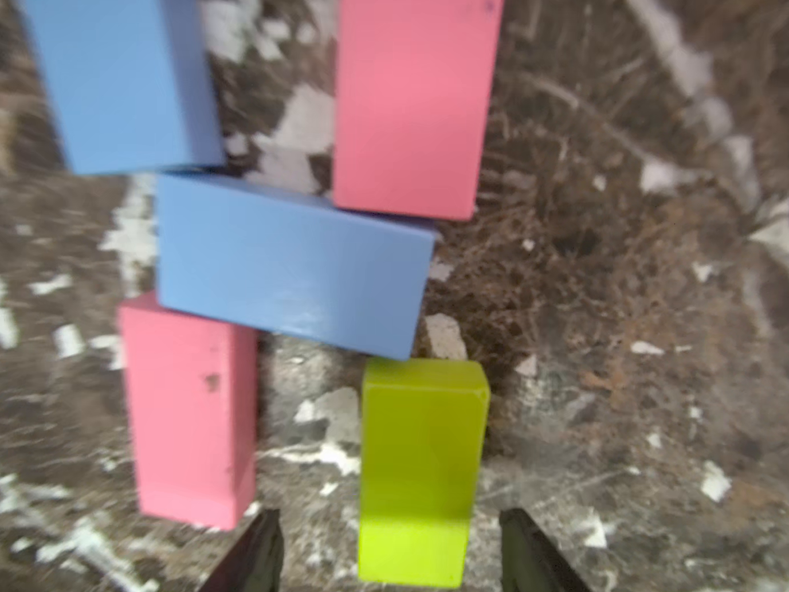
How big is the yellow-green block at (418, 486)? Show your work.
Actual size ≈ 6.2 cm
Edges: (411, 585), (428, 359)
Size in pixels = √((428 − 411)² + (585 − 359)²) = 227 px
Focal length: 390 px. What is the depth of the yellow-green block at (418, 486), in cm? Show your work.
Depth = focal length × actual size / size in pixels = 390 × 6.2 / 227 = 10.7 cm
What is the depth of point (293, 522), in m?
0.13
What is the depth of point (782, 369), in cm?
9.6
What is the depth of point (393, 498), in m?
0.10
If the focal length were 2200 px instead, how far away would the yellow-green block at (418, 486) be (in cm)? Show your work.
Depth = focal length × actual size / size in pixels = 2200 × 6.2 / 227 = 60.1 cm
